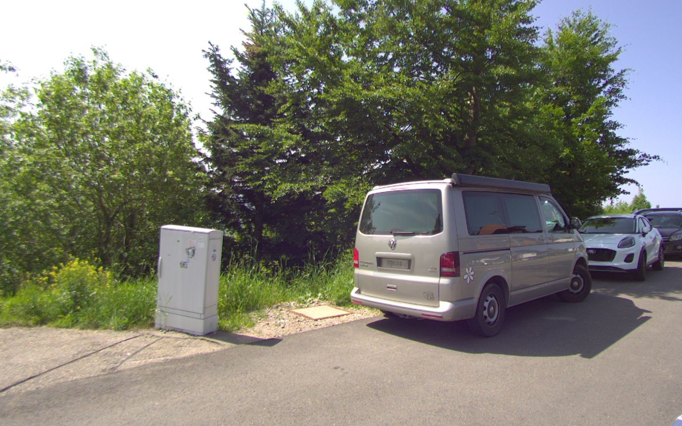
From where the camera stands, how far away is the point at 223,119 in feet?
43.4

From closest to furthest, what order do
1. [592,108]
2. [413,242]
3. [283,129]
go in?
[413,242] < [283,129] < [592,108]

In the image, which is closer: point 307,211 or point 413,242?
point 413,242

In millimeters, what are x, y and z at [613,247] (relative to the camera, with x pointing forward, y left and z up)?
(9198, -6169, -750)

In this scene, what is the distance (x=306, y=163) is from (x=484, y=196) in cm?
817

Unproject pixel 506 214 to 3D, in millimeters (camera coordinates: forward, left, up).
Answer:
(5540, -2239, -22)

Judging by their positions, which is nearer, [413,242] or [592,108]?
[413,242]

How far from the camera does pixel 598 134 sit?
1528 cm

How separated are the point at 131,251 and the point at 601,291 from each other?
31.4 feet

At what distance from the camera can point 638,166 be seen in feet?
55.1

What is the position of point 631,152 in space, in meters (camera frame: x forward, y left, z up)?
(16.45, -11.80, 2.36)

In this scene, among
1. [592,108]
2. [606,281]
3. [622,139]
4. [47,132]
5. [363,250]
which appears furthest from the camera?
[622,139]

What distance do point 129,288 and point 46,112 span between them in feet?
14.9

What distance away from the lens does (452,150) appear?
30.4 ft

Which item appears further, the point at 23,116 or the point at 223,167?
the point at 223,167

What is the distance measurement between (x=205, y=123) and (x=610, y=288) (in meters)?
11.9

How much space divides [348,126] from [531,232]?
5.61 m

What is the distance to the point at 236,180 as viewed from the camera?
13.5 m

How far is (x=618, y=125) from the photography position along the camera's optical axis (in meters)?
16.9

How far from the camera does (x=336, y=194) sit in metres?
9.28

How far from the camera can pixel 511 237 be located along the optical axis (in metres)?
5.51

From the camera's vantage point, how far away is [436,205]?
4.96 m

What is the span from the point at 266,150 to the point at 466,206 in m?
7.37
